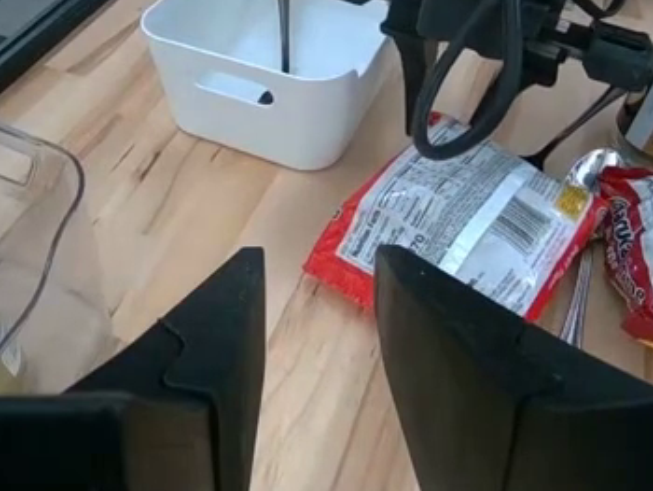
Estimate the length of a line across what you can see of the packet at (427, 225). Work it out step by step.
Actual span ≈ 10.6 cm
Edges: (357, 191), (553, 287)
Span in pixels = √((553 - 357)² + (287 - 191)²) = 218 px
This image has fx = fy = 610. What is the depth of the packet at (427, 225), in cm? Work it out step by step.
Distance from the camera = focal length × actual span / span in pixels = 610 × 10.6 / 218 = 29.7 cm
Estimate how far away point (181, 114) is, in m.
0.407
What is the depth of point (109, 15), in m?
0.530
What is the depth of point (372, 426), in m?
0.281
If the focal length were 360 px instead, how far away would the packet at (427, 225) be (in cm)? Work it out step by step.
Distance from the camera = focal length × actual span / span in pixels = 360 × 10.6 / 218 = 17.5 cm
